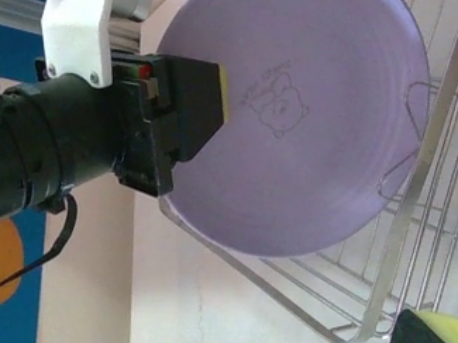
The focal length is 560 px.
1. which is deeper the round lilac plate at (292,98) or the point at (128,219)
Looks like the point at (128,219).
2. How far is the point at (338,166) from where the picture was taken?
It's 38.1 cm away.
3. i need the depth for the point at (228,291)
I'd say 66.0 cm.
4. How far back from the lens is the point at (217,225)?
The depth is 35.2 cm.
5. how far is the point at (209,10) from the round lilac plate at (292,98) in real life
Approximately 8.0 cm.
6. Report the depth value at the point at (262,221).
About 36.5 cm.
